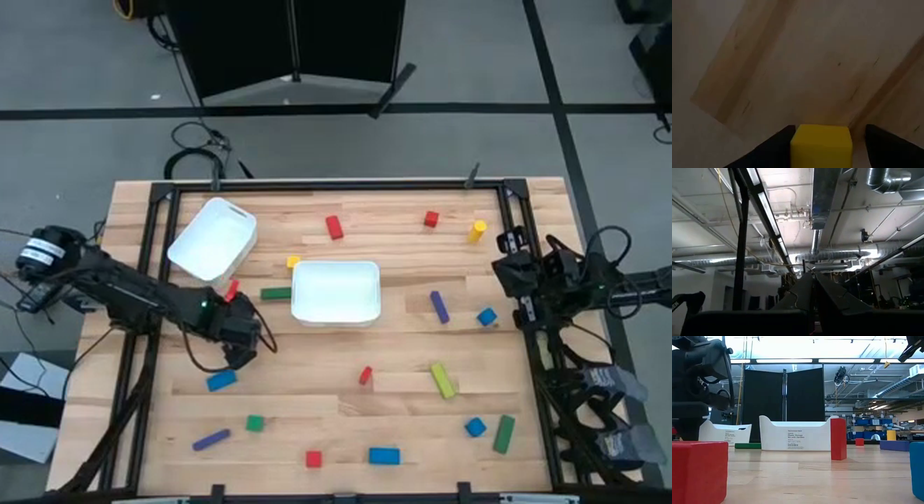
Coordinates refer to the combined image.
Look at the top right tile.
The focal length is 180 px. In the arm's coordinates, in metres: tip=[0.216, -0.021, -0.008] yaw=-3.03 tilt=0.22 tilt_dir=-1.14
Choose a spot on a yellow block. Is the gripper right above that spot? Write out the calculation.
Yellow block: pixel (821, 160)
Spot straight below the gripper: (831, 132)
Error right in the picture ~ -0.005 m
Error up in the picture ~ -0.002 m
Picture right, in the arm's axes = (cos(yaw), sin(yaw)) = (cos(-3.03), sin(-3.03)) = (-0.994, -0.111)
Picture up, in the arm's axes = (-sin(yaw), cos(yaw)) = (0.111, -0.994)
Move = error right * picture right + error up * picture up = -0.005 * (-0.994, -0.111) + (-0.002) * (0.111, -0.994) = (0.005, 0.003) m
New position = tip + move = (0.216, -0.021) + (0.005, 0.003) = (0.221, -0.018) m
Distance to move = sqrt(0.005**2 + 0.003**2) = 0.006 m
Lined up (within 0.02 m)? 0.006 < 0.02, so yes
